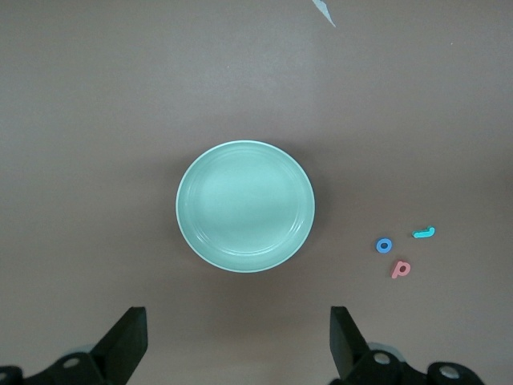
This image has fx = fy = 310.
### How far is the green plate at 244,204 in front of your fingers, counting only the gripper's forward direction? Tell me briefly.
30.3 centimeters.

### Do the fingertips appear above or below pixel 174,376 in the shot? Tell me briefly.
In the shot, the fingertips are above pixel 174,376.

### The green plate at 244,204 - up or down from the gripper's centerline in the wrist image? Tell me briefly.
Up, in the camera frame.

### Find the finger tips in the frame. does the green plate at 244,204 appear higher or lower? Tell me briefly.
The green plate at 244,204 is higher in the frame.

